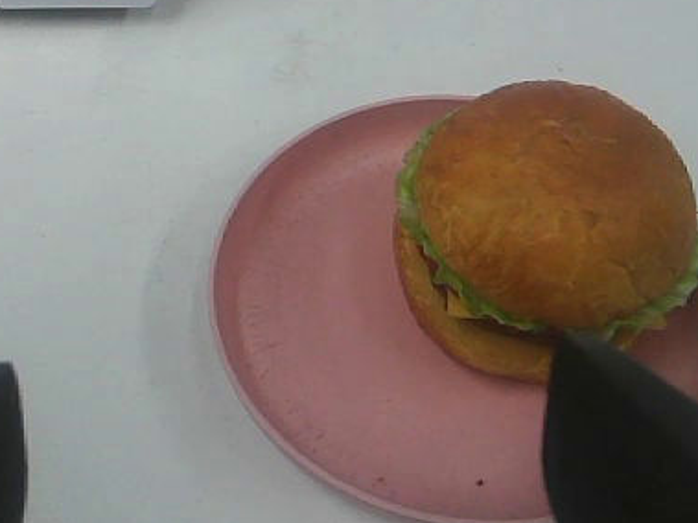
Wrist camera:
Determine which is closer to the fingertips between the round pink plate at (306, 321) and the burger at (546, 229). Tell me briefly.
Closest is the burger.

